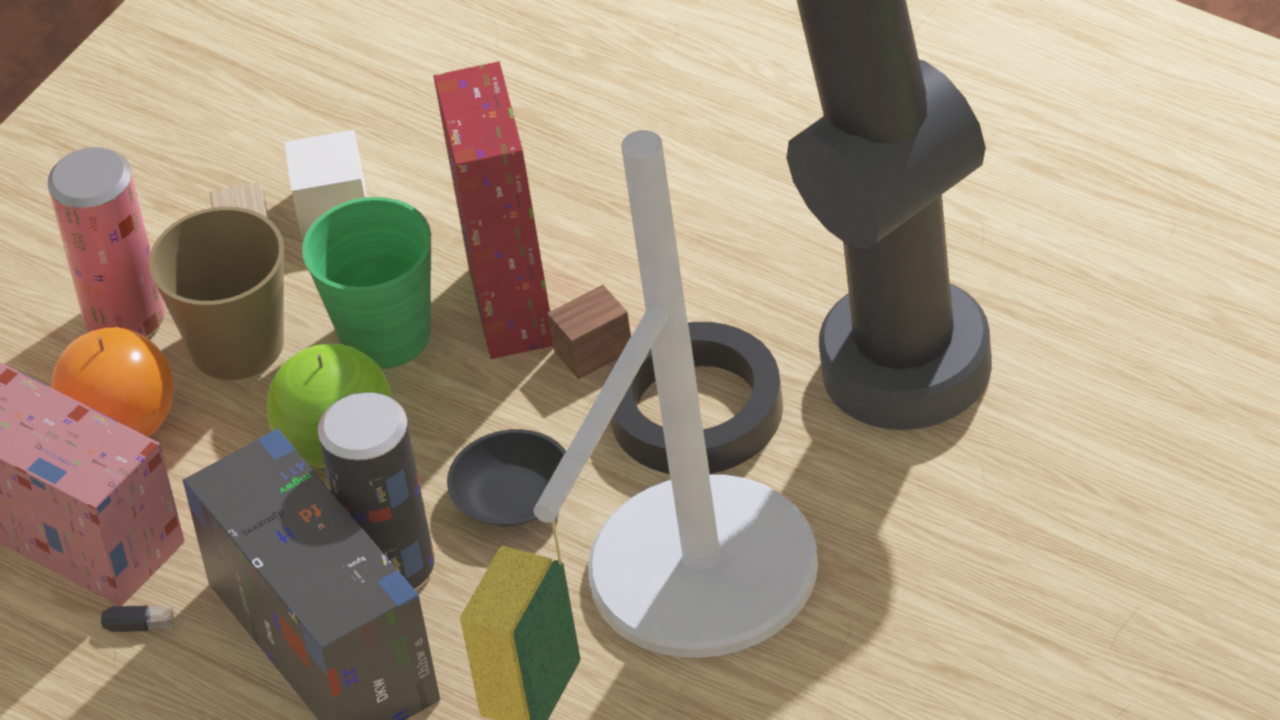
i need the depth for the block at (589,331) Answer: 3.27 m
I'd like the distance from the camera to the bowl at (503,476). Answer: 3.23 m
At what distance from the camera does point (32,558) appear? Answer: 3.23 m
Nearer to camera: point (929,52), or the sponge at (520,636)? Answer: the sponge at (520,636)
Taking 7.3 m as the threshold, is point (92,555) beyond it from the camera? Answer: no
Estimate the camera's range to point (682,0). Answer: 3.52 m
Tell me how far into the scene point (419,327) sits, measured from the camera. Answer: 3.30 m
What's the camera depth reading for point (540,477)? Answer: 3.23 m
